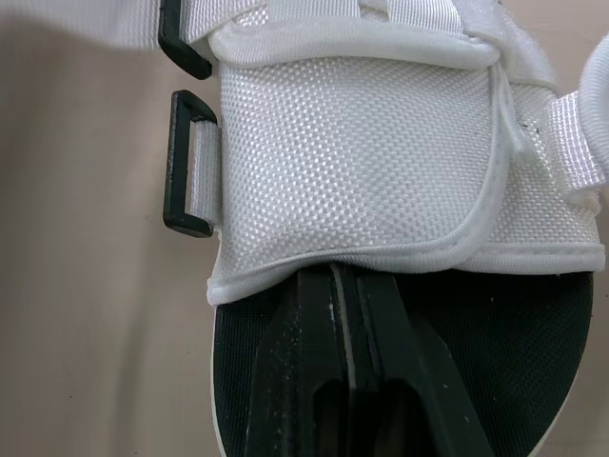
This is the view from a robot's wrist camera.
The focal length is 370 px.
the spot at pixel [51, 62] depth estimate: 19 cm.
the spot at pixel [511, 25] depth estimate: 9 cm.
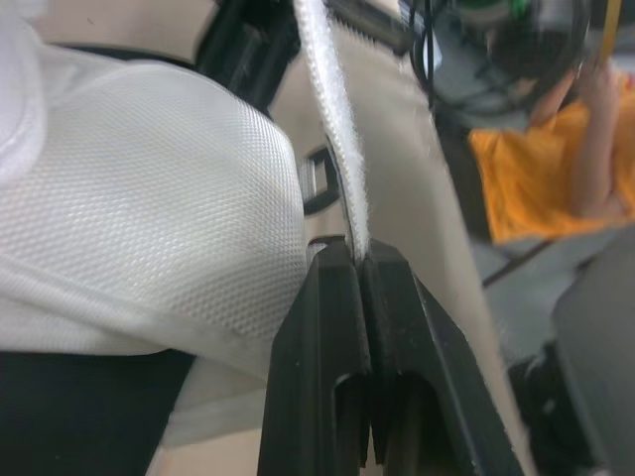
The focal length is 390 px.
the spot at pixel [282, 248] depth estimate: 10 cm.
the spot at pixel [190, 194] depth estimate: 9 cm.
